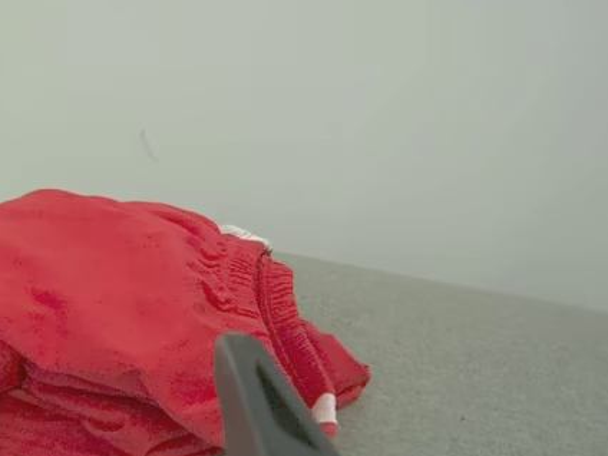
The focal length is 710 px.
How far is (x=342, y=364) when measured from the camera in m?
0.339

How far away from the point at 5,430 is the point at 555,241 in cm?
51.2

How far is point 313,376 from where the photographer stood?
1.059 ft

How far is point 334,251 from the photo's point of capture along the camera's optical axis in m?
0.688

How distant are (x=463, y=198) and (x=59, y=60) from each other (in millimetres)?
380

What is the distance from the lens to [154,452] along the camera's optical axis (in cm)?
27.5

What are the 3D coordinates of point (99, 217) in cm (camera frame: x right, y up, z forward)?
(-9.1, 0.6, 31.3)

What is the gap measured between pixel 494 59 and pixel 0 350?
478 millimetres

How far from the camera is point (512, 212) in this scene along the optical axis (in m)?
0.665

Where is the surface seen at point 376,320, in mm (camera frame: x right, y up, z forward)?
(39, -54, 437)

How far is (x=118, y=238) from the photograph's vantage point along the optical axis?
0.979 ft

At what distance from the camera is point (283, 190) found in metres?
0.674

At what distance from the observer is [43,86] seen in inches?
25.97

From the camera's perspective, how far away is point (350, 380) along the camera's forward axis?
1.117 feet

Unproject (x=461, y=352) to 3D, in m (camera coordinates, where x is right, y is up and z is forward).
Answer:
(0.080, -0.067, 0.415)

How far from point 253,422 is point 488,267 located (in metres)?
0.614

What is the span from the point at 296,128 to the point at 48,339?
428mm

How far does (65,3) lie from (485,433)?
1.668ft
